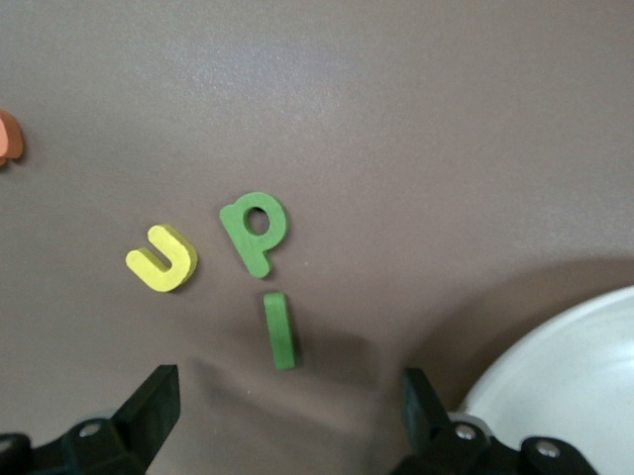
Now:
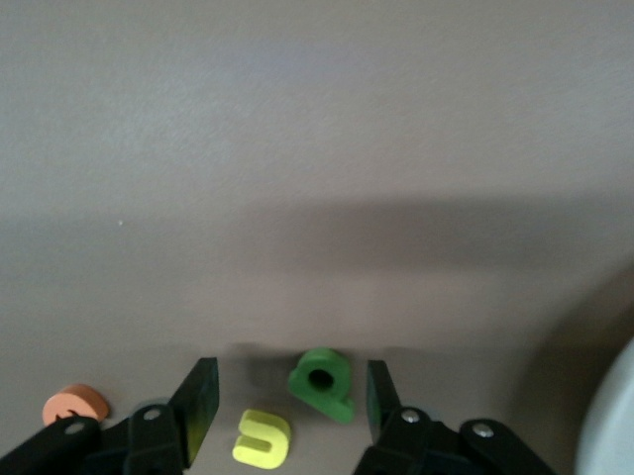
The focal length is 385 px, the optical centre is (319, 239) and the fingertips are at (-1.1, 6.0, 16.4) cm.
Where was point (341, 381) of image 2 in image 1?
[274, 231]
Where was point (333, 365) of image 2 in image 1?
[277, 211]
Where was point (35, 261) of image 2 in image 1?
out of view
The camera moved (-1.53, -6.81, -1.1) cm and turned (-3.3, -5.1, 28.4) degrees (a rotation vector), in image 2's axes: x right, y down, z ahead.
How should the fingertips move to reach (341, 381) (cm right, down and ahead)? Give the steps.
In image 1: (274, 231)
Lens distortion: small
Without the rotation = (274, 231) rotated by (3.3, 5.1, -28.4) degrees = (303, 224)
Disparity in y = 224 - 381 = -157 px
Pixels from centre = 224 - 239 = -15 px
Depth = (focal length * move down - pixels from centre * move ahead) / disparity = (385 * (-6.81) - (-15) * (-1.1)) / (-157) = (-2621.85 - 16.5) / (-157) = -2638.35 / (-157) = 16.8 cm
Right of the camera = (x - centre x) * depth / focal length = (341 - 319) * 16.8 / 385 = 1.0 cm
Down from the camera = (y - centre y) * depth / focal length = (381 - 239) * 16.8 / 385 = 6.2 cm
From the fingertips = (right, down, depth) - fingertips = (1.0, 6.2, 16.8) - (-1.1, 6.0, 16.4) = (2.1, 0.2, 0.4) cm
Between the fingers? maybe
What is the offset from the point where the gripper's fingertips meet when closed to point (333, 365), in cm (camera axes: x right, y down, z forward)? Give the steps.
In image 1: (277, 211)
Lens distortion: small
Without the rotation = (277, 211) rotated by (3.3, 5.1, -28.4) degrees = (296, 205)
Disparity in y = 205 - 365 = -160 px
Pixels from centre = 205 - 239 = -34 px
Depth = (focal length * move down - pixels from centre * move ahead) / disparity = (385 * (-6.81) - (-34) * (-1.1)) / (-160) = (-2621.85 - 37.4) / (-160) = -2659.25 / (-160) = 16.6 cm
Right of the camera = (x - centre x) * depth / focal length = (333 - 319) * 16.6 / 385 = 0.6 cm
Down from the camera = (y - centre y) * depth / focal length = (365 - 239) * 16.6 / 385 = 5.4 cm
From the fingertips = (right, down, depth) - fingertips = (0.6, 5.4, 16.6) - (-1.1, 6.0, 16.4) = (1.7, -0.6, 0.2) cm
Between the fingers? yes
